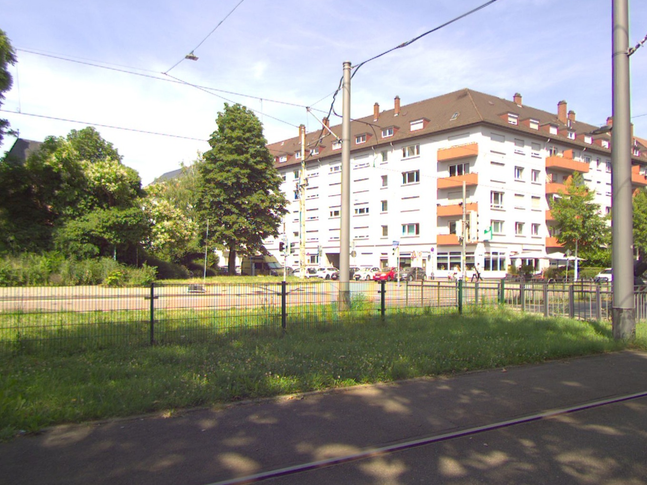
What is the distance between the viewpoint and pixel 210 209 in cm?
4291

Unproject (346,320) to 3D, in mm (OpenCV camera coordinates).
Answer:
(496, 1708, 10702)

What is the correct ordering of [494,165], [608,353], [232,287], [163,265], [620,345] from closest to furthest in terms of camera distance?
[608,353], [620,345], [232,287], [163,265], [494,165]

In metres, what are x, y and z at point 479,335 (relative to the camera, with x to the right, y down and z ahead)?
(2.65, 1.53, 8.19)

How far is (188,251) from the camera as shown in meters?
43.4

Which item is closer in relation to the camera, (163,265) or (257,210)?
(163,265)

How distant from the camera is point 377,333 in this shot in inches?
358

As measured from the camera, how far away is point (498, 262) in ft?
168

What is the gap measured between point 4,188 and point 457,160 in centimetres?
4147

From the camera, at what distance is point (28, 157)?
29723 mm

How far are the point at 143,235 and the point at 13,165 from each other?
1021cm

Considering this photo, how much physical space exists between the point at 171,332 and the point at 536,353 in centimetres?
628

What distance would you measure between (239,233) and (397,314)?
108 ft

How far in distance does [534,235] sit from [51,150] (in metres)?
48.4

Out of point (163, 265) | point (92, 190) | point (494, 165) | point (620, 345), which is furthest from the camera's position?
point (494, 165)

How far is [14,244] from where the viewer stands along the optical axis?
1196 inches

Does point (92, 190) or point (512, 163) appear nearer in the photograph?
point (92, 190)

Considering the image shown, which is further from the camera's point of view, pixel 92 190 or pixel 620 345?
pixel 92 190

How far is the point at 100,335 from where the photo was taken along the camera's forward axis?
8260mm

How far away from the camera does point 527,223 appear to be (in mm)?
53559

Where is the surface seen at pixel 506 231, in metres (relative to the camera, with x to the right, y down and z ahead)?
(19.14, -1.04, 51.28)

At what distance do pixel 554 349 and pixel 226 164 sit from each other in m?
38.9

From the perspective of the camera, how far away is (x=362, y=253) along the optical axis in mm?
58366
